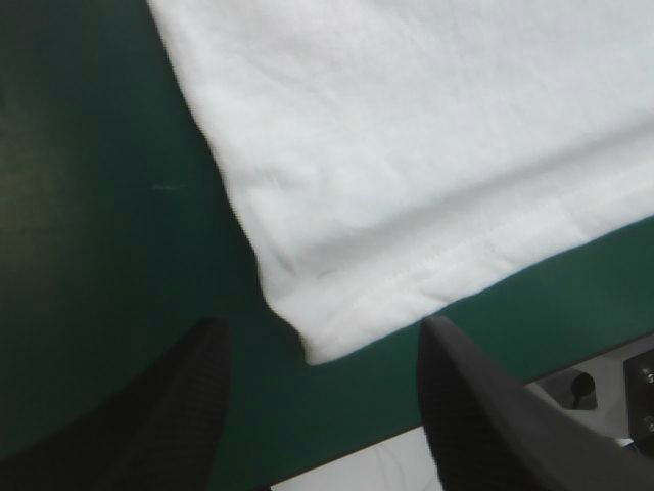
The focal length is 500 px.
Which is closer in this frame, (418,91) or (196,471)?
(196,471)

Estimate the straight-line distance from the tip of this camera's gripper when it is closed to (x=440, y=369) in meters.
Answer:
0.029

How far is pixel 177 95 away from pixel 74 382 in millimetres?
102

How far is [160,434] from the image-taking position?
0.075 m

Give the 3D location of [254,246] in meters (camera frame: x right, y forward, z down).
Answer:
(-0.022, 0.163, 0.008)

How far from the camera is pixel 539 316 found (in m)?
0.201

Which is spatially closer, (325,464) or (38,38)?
(38,38)

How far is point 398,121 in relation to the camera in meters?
0.163

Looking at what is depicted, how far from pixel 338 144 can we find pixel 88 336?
0.102m

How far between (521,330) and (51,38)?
189mm

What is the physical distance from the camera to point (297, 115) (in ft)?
0.510

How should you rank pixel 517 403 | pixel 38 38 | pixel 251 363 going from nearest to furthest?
1. pixel 517 403
2. pixel 38 38
3. pixel 251 363

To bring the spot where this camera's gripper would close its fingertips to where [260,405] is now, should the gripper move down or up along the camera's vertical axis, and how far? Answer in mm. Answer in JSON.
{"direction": "down", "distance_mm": 37}

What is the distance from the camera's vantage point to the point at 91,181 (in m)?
0.149

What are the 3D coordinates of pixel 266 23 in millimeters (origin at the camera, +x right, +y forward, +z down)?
(-15, 138, -54)

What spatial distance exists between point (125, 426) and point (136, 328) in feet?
0.328

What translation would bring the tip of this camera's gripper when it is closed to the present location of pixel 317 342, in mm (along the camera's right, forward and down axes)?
(-4, 56, 11)

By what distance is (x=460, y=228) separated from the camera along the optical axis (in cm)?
18.1

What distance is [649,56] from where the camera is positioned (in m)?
0.173

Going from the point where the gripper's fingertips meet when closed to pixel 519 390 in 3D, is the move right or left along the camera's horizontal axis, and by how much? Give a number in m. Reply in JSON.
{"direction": "right", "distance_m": 0.031}

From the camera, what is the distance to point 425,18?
0.503ft

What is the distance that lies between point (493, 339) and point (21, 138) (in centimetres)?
17.6

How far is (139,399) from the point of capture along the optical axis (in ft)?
0.266

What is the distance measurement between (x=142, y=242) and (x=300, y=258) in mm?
50

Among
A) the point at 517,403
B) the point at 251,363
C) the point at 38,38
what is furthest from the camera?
the point at 251,363

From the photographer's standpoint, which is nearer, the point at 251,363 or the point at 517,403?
the point at 517,403

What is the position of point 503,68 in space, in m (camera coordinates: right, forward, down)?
(0.058, 0.164, -0.049)
